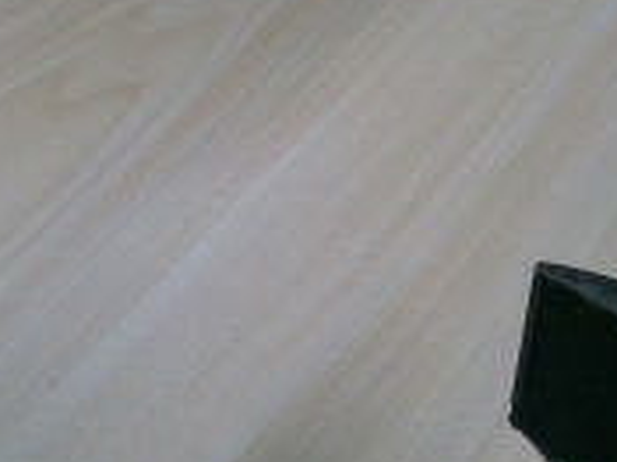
Q1. Work out how far the surface at (72, 343) is from the surface at (551, 19).
[1] 19.2 centimeters
[2] 10.1 centimeters
A1. 1

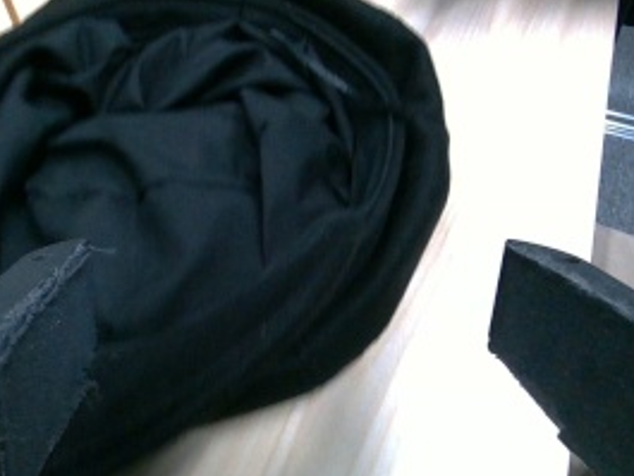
Q2. Work out how far the surface at (302, 266) is from the surface at (608, 314).
[1] 10.3 centimeters
[2] 14.4 centimeters
A2. 1

